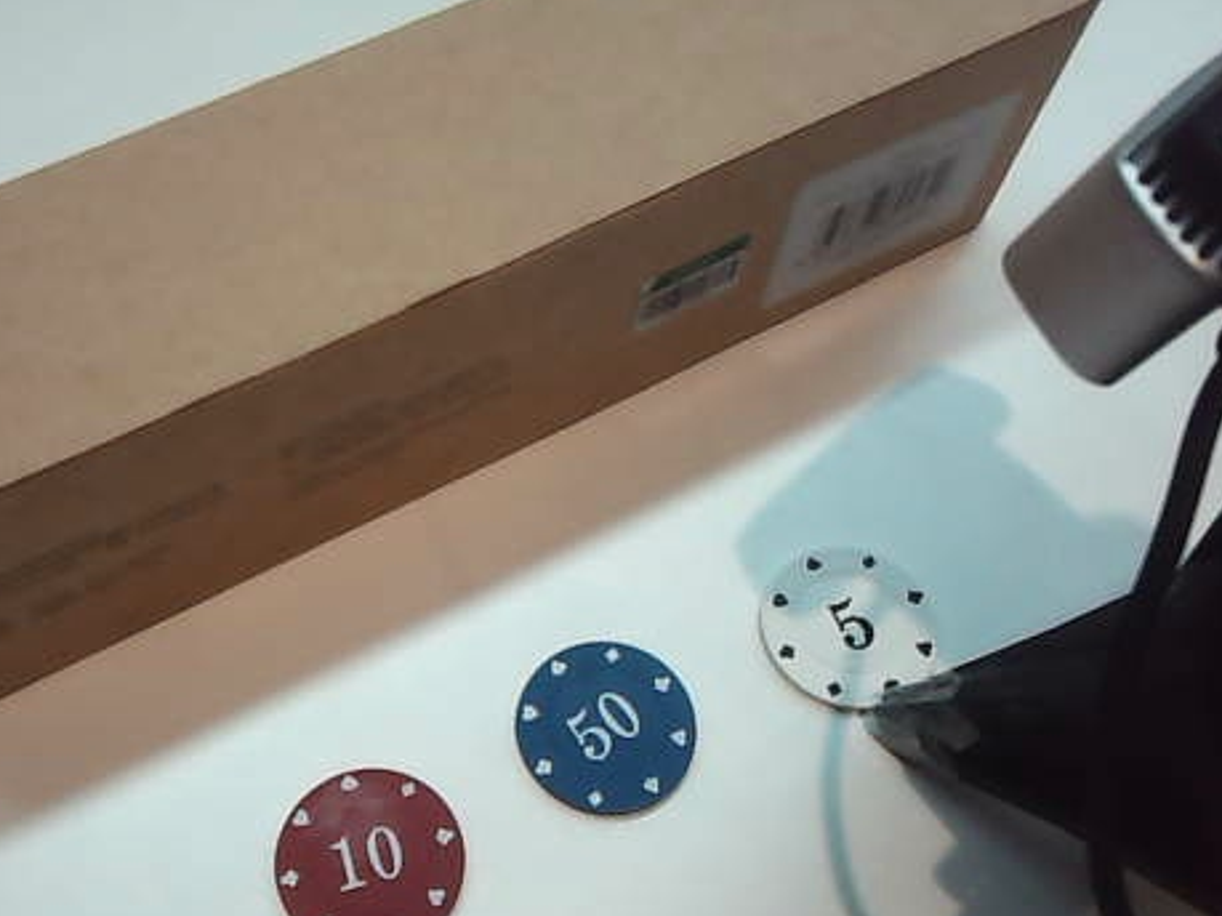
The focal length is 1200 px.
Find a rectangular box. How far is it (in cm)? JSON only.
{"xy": [374, 315], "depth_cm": 22.1}
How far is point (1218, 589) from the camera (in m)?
0.19
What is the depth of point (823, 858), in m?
0.25
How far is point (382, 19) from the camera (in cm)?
34.4
